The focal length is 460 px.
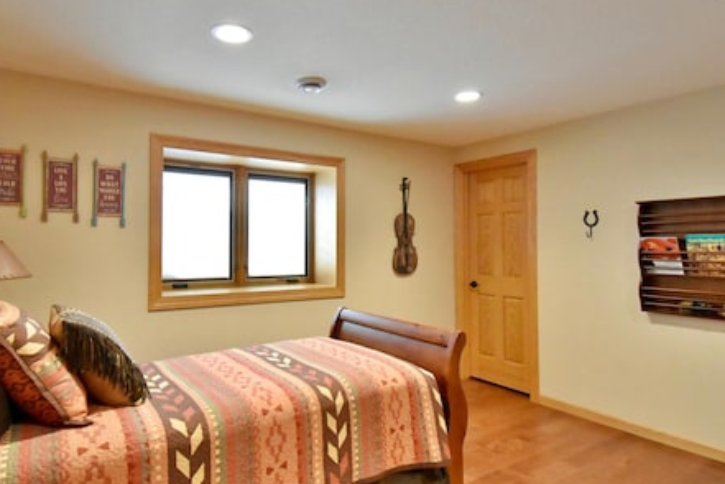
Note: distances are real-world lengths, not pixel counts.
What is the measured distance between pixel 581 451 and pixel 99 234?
3337 mm

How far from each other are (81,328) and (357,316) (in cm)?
153

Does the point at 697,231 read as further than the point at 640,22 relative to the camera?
Yes

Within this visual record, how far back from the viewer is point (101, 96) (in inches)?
108

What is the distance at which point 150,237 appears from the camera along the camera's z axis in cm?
294

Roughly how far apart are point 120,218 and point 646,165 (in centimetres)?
356

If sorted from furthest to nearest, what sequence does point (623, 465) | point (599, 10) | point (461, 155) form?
point (461, 155)
point (623, 465)
point (599, 10)

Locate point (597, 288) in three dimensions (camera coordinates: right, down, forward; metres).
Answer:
(1.74, 0.35, 3.69)

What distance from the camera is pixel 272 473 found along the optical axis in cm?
163

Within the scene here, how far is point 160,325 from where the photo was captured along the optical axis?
2.98 meters

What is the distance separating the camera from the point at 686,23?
2.21m

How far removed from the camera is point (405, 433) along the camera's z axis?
2.01 meters

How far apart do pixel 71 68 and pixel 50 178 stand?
0.65 meters

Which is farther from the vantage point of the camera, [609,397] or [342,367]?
[609,397]

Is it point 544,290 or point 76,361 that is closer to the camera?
point 76,361

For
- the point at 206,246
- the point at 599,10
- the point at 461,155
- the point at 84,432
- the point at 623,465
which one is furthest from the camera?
the point at 461,155

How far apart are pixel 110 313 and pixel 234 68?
1.69 m

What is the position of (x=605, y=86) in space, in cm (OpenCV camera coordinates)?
(149, -97, 304)

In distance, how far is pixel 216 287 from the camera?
141 inches

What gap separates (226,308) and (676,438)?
3.14 m

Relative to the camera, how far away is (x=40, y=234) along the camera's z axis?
2.57 m

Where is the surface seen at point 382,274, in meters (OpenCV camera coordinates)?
(0.15, 0.28, 4.20)

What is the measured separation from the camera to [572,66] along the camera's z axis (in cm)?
269
